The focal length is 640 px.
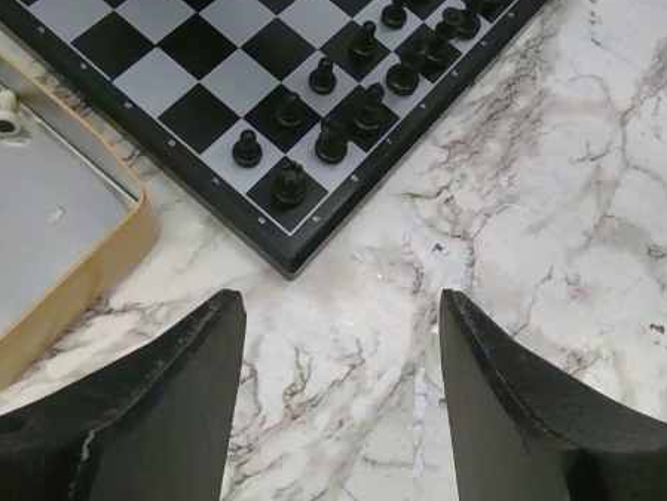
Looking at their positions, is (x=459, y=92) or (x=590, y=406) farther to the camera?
(x=459, y=92)

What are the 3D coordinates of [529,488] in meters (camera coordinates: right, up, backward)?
(0.021, -0.026, -0.069)

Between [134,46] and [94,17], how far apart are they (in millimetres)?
29

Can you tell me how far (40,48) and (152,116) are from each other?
0.072 m

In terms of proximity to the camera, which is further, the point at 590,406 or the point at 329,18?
the point at 329,18

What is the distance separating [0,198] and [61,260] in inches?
1.83

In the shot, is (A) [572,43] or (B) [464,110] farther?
(A) [572,43]

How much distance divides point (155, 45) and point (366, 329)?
19.4 centimetres

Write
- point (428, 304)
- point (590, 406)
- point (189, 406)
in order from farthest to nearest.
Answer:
point (428, 304) > point (189, 406) > point (590, 406)

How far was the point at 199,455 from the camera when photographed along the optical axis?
0.112m

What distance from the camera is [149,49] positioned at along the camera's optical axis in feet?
1.169

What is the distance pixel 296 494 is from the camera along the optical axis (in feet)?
1.028

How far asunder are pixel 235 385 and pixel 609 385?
278 millimetres

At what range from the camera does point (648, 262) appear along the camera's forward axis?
0.377 meters

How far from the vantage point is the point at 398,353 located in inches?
13.40

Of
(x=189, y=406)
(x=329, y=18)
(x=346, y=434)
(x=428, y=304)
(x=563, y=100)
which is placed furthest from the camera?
(x=563, y=100)

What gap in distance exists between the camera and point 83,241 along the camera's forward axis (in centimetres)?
33.4

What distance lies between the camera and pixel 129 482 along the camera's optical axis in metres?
0.080

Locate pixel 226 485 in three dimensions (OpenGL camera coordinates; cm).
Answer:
(-5.0, -11.0, -31.0)

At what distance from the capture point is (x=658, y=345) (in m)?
0.362

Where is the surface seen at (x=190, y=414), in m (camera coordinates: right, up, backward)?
(-0.023, -0.026, -0.105)

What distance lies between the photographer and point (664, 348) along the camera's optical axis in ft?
1.188

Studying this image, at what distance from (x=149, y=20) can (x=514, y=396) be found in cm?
33.9
